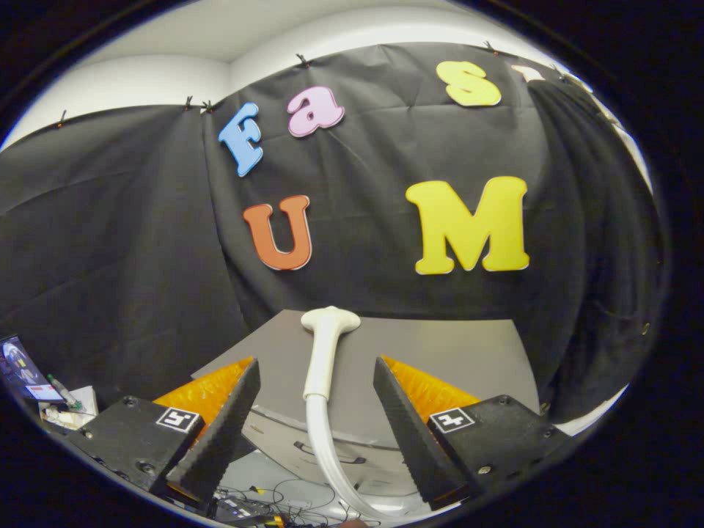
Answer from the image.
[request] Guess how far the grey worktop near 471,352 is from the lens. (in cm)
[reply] 32.2 centimetres, roughly.
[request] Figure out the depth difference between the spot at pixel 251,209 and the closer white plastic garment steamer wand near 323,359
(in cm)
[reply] Estimated 53.9 centimetres.
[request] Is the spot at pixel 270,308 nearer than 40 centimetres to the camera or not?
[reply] No.
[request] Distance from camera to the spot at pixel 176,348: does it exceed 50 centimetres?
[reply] Yes.
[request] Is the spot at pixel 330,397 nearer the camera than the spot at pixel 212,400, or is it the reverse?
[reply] The spot at pixel 212,400 is nearer the lens.
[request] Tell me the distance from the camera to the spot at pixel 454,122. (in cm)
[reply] Its depth is about 52.4 centimetres.
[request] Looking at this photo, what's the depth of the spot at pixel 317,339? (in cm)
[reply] Maybe 35.6 centimetres.
